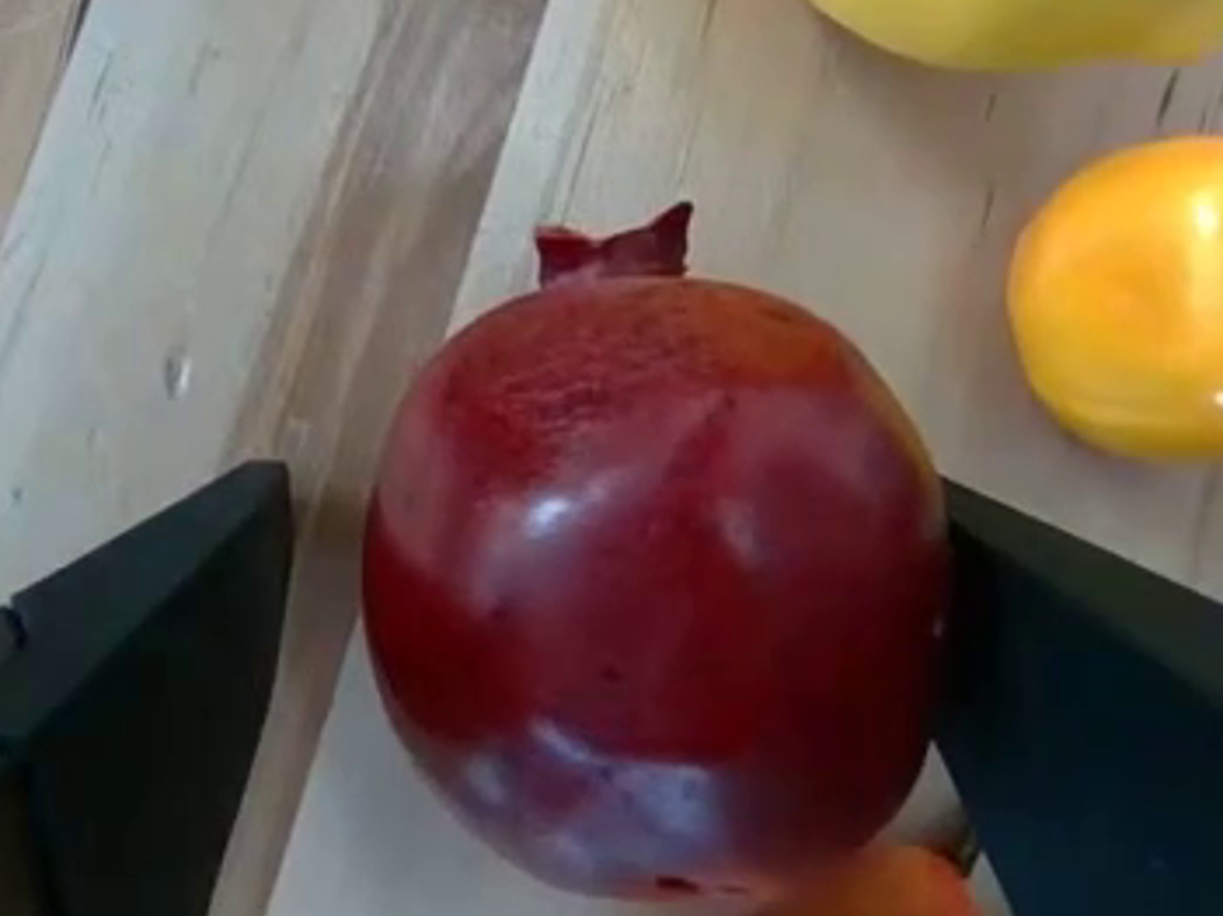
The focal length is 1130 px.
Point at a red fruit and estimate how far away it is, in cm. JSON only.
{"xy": [656, 538], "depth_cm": 7.4}
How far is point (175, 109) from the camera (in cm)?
11.2
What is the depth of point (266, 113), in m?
0.114
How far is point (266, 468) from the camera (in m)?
0.107
